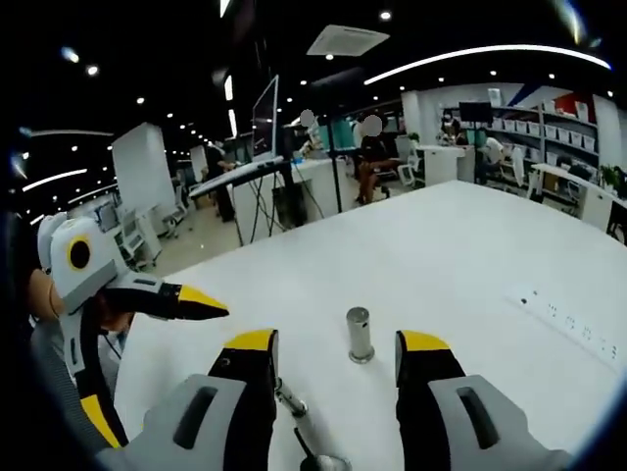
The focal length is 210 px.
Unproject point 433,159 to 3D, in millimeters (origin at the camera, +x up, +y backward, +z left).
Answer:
(1300, -2900, -1742)

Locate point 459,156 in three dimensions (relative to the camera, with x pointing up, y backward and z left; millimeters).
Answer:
(1405, -2807, -2266)

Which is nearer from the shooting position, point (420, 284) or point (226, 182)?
point (420, 284)

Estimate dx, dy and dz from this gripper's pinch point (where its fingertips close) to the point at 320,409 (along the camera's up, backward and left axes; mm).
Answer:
(-88, -12, 9)

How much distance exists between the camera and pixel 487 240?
1.068 feet

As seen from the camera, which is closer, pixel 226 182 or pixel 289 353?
pixel 289 353

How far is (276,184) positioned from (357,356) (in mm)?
1879

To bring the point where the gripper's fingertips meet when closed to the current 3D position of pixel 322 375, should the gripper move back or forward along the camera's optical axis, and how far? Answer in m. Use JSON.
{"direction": "forward", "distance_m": 0.047}

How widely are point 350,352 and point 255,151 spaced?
29.08 inches

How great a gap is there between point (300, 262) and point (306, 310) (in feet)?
0.411

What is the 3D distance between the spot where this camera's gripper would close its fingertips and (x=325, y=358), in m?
0.090

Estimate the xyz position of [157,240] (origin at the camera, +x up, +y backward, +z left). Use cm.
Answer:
(-2.8, -243.4, 263.5)

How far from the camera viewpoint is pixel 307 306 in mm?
267

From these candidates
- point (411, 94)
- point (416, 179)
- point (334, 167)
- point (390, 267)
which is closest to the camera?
point (390, 267)

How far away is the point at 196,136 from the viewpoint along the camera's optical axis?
13.466 ft

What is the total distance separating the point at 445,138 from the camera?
137.56 inches

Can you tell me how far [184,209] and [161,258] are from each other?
1529 millimetres

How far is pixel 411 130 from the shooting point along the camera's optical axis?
5.158m

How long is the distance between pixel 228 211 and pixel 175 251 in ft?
3.975

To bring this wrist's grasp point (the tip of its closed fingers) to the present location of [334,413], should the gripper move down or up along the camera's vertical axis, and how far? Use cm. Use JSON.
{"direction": "down", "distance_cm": 8.9}

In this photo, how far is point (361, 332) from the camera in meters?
0.160

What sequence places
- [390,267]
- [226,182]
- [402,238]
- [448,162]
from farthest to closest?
[448,162] > [226,182] > [402,238] > [390,267]

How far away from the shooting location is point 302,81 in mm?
3443

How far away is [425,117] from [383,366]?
6612 millimetres

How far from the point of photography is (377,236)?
0.416 metres

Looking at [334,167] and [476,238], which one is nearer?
[476,238]

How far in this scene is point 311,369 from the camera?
0.180 meters
